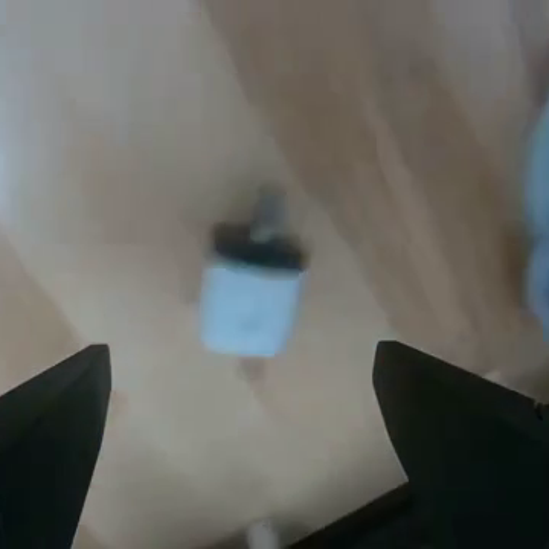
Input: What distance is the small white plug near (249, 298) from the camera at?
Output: 14.9 cm or so.
